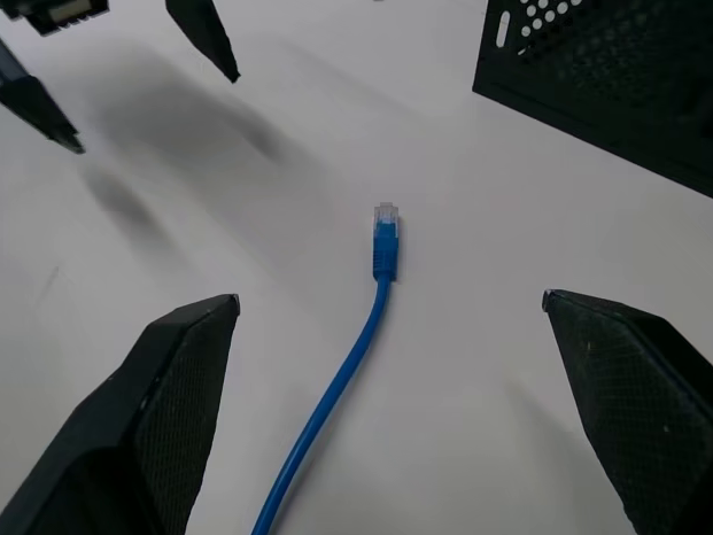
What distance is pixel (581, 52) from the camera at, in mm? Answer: 228 millimeters
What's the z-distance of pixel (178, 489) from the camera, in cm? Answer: 6.8 centimeters
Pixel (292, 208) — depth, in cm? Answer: 22.1 centimeters
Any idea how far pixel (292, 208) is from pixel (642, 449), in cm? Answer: 17.8 centimeters
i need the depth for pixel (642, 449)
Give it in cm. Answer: 7.1 centimeters
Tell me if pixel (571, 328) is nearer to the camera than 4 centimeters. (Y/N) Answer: N
